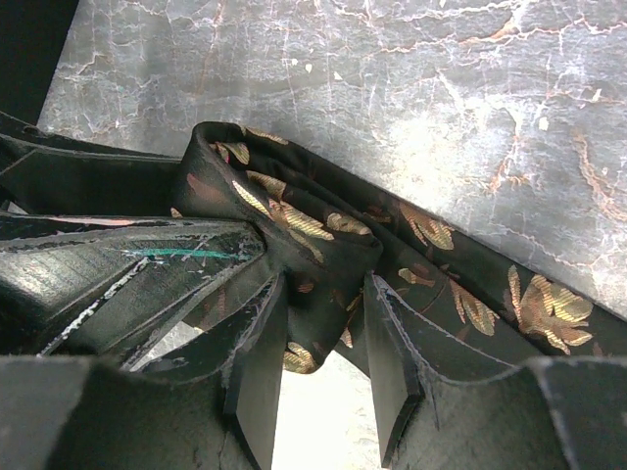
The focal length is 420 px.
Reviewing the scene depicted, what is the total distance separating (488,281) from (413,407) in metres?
0.094

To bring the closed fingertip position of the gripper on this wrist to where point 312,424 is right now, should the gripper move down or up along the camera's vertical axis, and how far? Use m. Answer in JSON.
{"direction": "down", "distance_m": 0.072}

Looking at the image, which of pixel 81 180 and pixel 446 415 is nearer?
pixel 446 415

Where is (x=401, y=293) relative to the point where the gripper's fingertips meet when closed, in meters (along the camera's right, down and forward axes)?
(0.029, 0.005, 0.009)

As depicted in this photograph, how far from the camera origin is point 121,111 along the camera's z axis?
0.229m

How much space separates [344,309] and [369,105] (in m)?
0.077

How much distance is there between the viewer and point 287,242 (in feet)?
0.457

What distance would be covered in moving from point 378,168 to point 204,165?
6.4 cm

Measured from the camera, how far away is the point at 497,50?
0.135 m

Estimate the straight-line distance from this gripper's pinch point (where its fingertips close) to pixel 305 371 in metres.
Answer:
0.035

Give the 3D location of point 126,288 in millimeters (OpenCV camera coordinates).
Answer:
(-60, 17, 139)

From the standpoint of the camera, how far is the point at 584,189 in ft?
0.423

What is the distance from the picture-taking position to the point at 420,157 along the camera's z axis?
0.502ft

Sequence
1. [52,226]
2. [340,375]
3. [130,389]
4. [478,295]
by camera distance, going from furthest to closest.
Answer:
[340,375]
[478,295]
[52,226]
[130,389]

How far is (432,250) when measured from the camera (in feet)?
0.508

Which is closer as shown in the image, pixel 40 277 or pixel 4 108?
pixel 40 277

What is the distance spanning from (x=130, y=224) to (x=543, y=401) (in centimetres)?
12.4

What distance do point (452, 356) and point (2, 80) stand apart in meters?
0.273

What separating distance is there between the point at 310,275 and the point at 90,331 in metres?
0.075

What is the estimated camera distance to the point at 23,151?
0.499 feet

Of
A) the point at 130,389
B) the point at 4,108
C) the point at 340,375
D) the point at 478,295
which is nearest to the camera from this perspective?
the point at 130,389

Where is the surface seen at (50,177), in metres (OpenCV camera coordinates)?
(-0.096, -0.021, 0.158)

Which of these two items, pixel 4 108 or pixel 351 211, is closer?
pixel 351 211

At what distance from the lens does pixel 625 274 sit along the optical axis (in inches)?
4.99

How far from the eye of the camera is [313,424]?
7.82 inches

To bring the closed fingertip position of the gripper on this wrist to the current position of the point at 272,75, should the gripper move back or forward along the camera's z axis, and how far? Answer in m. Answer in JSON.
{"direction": "forward", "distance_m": 0.029}

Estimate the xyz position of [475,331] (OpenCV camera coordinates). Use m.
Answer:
(0.058, 0.034, 0.147)
